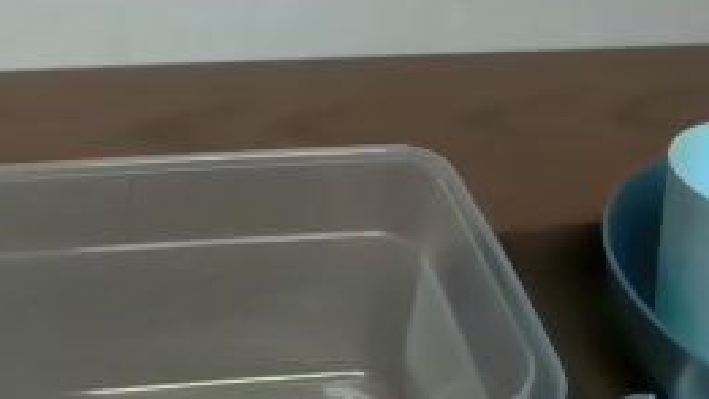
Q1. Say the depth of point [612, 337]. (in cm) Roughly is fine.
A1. 37cm

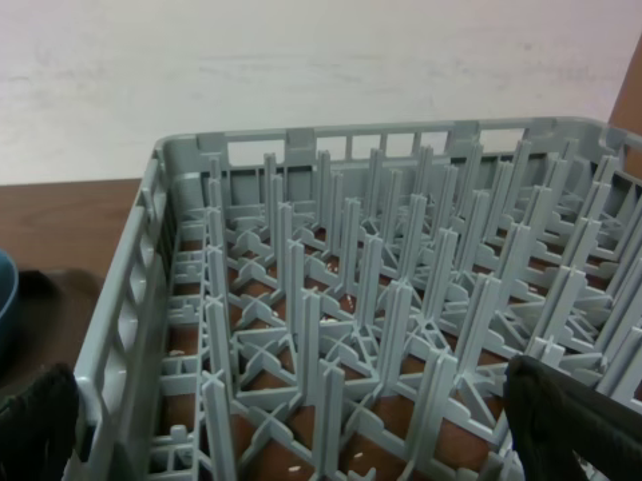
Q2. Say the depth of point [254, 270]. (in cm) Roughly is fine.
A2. 38cm

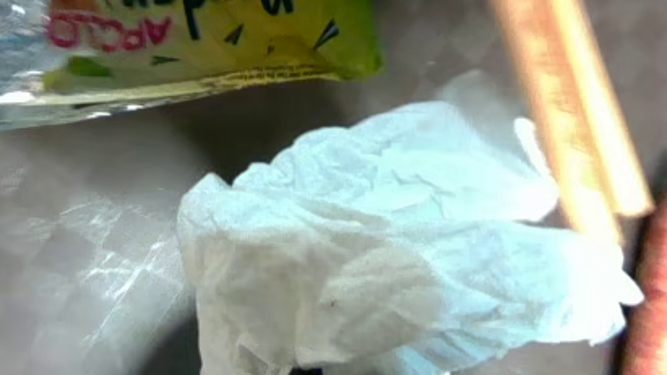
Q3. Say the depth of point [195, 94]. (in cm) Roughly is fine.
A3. 12cm

